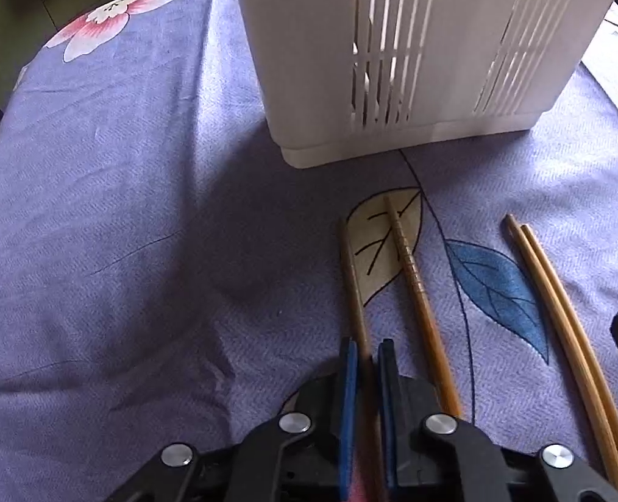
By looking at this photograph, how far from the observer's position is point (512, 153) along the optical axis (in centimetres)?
15.6

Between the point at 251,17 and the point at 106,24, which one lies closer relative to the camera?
the point at 251,17

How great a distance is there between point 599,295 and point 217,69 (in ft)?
0.750

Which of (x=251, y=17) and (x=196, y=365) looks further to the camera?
(x=196, y=365)

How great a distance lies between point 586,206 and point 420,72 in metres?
0.105

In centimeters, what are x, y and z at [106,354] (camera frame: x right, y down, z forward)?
(-8.5, 4.1, 13.5)

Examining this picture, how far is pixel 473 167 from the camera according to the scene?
15.4cm

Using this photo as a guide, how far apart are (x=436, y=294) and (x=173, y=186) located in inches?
4.86

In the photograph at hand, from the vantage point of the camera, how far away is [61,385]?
0.431 feet

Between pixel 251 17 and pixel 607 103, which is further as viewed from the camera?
pixel 607 103

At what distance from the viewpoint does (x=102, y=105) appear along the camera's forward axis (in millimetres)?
199

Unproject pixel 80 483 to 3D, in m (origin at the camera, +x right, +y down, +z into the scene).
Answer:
(-0.101, 0.094, 0.114)

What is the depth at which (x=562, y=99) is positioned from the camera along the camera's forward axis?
171mm

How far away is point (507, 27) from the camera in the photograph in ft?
0.320

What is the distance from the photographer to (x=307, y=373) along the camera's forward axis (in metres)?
0.126

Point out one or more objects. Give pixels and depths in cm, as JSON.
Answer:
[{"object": "white slotted utensil holder", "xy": [429, 1], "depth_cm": 8.8}, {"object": "purple floral tablecloth", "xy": [124, 239], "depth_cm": 15.6}]

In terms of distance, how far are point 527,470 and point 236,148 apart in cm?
16.5

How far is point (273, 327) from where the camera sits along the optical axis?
134mm
